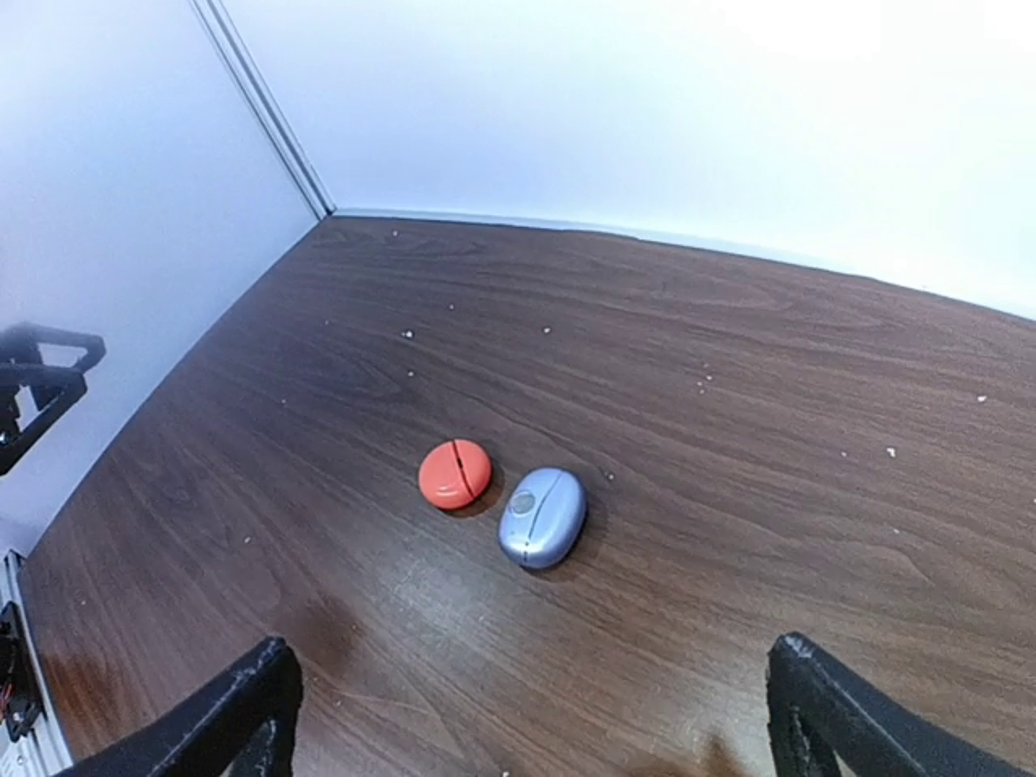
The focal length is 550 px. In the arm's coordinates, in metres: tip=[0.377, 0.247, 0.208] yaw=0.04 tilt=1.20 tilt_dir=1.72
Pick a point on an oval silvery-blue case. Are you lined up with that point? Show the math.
Oval silvery-blue case: at (543, 515)
Spot straight below the gripper: (652, 756)
Gap right in the image ~ -0.044 m
Gap up in the image ~ 0.139 m
Image right, in the arm's axes = (cos(yaw), sin(yaw)) = (cos(0.04), sin(0.04)) = (0.999, 0.040)
Image up, in the arm's axes = (-sin(yaw), cos(yaw)) = (-0.040, 0.999)
Move = gap right * image right + gap up * image up = -0.044 * (0.999, 0.040) + 0.139 * (-0.040, 0.999) = (-0.050, 0.137) m
Goal = tip + move = (0.377, 0.247) + (-0.050, 0.137) = (0.327, 0.384) m
Length of the move = sqrt((-0.050)**2 + 0.137**2) = 0.146 m
Lined up (within 0.02 m)? 0.146 >= 0.02, so no
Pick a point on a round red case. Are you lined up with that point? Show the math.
Round red case: at (455, 473)
Spot straight below the gripper: (652, 756)
Gap right in the image ~ -0.105 m
Gap up in the image ~ 0.184 m
Image right, in the arm's axes = (cos(yaw), sin(yaw)) = (cos(0.04), sin(0.04)) = (0.999, 0.040)
Image up, in the arm's axes = (-sin(yaw), cos(yaw)) = (-0.040, 0.999)
Move = gap right * image right + gap up * image up = -0.105 * (0.999, 0.040) + 0.184 * (-0.040, 0.999) = (-0.112, 0.180) m
Goal = tip + move = (0.377, 0.247) + (-0.112, 0.180) = (0.265, 0.427) m
Length of the move = sqrt((-0.112)**2 + 0.180**2) = 0.212 m
Lined up (within 0.02 m)? 0.212 >= 0.02, so no
